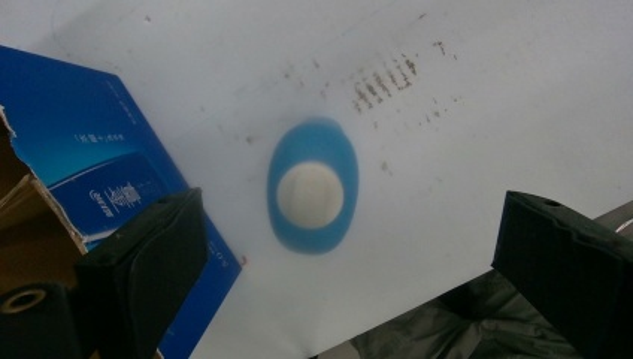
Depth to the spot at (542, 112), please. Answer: About 32.9 cm.
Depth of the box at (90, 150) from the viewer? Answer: About 24.0 cm.
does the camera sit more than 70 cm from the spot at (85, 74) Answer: No.
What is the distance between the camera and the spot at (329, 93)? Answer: About 33.1 cm.
